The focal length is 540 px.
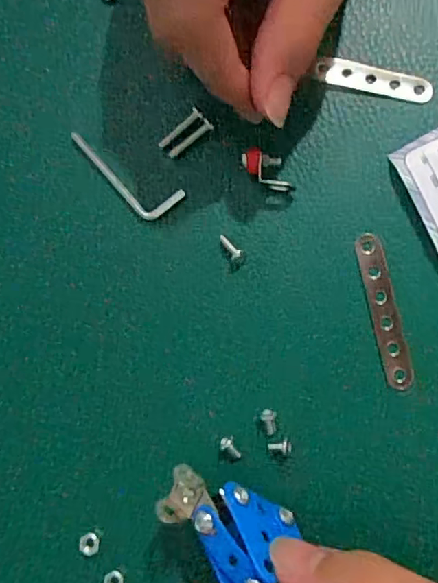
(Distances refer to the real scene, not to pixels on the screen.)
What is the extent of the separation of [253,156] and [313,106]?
34mm

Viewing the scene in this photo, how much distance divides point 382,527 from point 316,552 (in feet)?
0.168

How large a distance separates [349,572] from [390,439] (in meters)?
0.069

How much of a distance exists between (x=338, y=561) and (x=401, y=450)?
0.064 m

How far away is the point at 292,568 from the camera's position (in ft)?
0.542

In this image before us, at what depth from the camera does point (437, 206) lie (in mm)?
203

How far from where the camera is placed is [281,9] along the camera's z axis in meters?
0.169

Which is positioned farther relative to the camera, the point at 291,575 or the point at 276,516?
the point at 276,516

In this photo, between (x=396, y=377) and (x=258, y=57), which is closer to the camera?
(x=258, y=57)

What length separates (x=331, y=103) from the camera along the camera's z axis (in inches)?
8.53

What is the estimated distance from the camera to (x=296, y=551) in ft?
0.559

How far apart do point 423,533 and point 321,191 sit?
13.6 cm

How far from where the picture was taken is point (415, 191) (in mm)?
205

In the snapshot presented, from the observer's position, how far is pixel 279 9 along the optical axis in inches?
6.64

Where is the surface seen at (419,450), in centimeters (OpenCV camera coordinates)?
(7.8, 6.2, 21.0)

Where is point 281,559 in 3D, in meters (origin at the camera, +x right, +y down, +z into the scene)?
(0.019, 0.082, 0.169)

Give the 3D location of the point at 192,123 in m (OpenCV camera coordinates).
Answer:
(-0.010, -0.067, 0.217)

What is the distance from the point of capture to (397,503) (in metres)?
0.209

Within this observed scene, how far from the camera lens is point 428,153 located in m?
0.207
